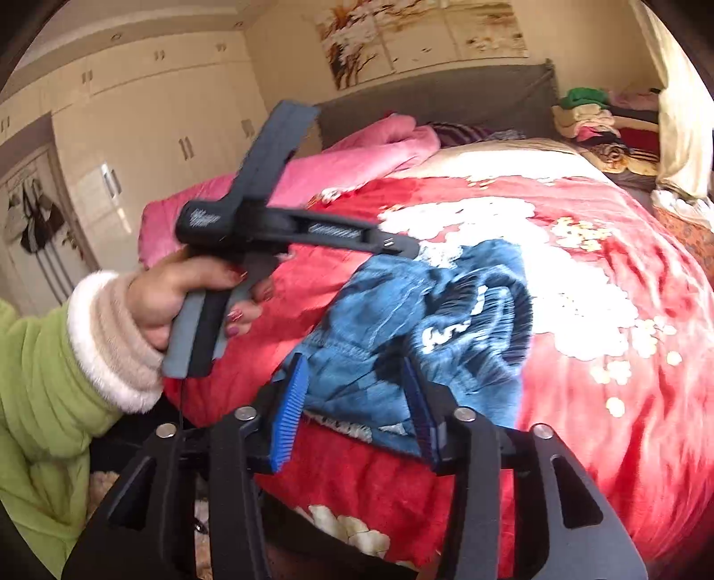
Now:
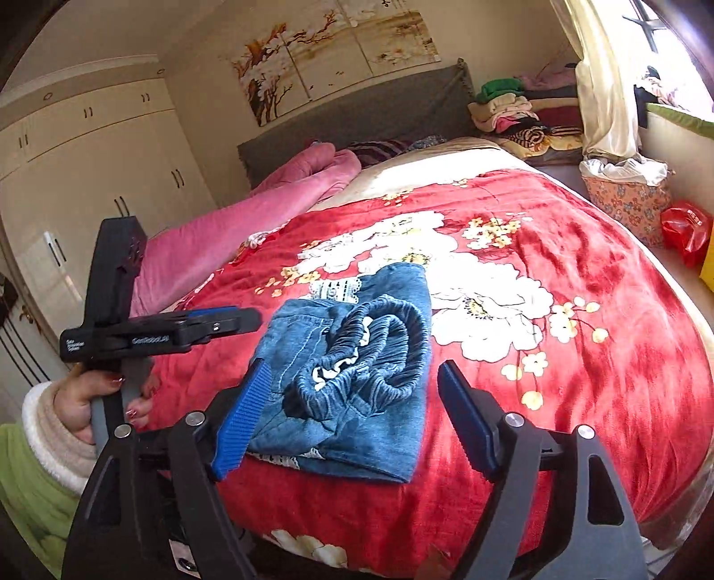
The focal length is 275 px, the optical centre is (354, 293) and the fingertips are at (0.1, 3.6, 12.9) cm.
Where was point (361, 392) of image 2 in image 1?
[467, 365]
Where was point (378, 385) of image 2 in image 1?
[492, 359]
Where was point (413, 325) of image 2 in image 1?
[521, 303]
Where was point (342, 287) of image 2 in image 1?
[438, 253]
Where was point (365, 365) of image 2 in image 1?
[483, 334]
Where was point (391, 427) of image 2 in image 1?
[485, 409]
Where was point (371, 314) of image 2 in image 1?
[487, 283]
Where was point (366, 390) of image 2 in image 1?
[474, 363]
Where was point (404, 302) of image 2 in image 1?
[517, 278]
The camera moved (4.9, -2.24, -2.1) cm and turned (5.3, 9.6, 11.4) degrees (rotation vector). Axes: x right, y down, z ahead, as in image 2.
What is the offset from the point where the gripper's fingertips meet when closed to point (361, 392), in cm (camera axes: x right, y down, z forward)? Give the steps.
Match in image 1: (467, 365)
Lens distortion: too large to triangulate
Depth ≈ 18.6 cm
Right of the camera ≈ 0.5 cm
Down from the camera ≈ 7.0 cm
From the fingertips = (right, down, depth) − fingertips = (0.5, 7.0, 18.6) − (0.1, 3.6, 12.9) = (0.4, 3.4, 5.7) cm
Between the fingers? no
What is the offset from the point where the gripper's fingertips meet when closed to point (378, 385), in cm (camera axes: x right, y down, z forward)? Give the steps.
Match in image 1: (492, 359)
Lens distortion: too large to triangulate
Depth ≈ 18.1 cm
Right of the camera ≈ 1.7 cm
Down from the camera ≈ 6.3 cm
From the fingertips = (right, down, depth) − fingertips = (1.7, 6.3, 18.1) − (0.1, 3.6, 12.9) = (1.6, 2.7, 5.2) cm
Between the fingers? no
